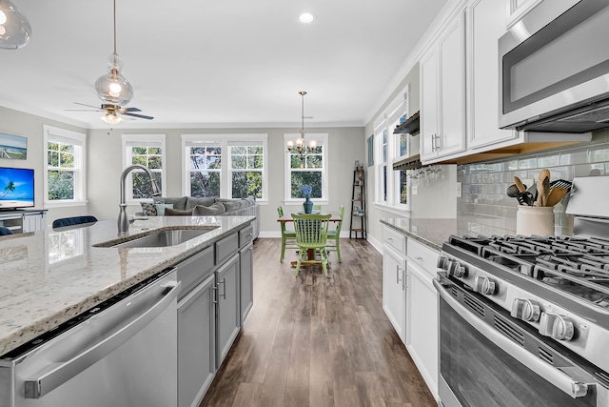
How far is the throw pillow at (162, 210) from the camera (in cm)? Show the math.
Opposite edges: (156, 209), (173, 209)
True size ≈ 33.7 cm
Apparent size = 173 - 156 = 17 px
Focal length ≈ 330 px
Distance from the camera = focal length × true size / apparent size = 330 × 33.7 / 17 = 654.2 cm
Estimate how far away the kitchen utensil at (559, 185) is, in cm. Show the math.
Opposite edges: (550, 183), (571, 186)
True size ≈ 9.9 cm
Apparent size = √((571 - 550)² + (186 - 183)²) = 21 px
Distance from the camera = focal length × true size / apparent size = 330 × 9.9 / 21 = 155.6 cm
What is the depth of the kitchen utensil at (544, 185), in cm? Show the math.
Opposite edges: (544, 168), (542, 206)
True size ≈ 17.0 cm
Apparent size = √((544 - 542)² + (206 - 168)²) = 38 px
Distance from the camera = focal length × true size / apparent size = 330 × 17.0 / 38 = 147.6 cm
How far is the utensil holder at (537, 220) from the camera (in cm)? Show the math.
Opposite edges: (516, 220), (554, 220)
True size ≈ 17.3 cm
Apparent size = 554 - 516 = 38 px
Distance from the camera = focal length × true size / apparent size = 330 × 17.3 / 38 = 150.2 cm
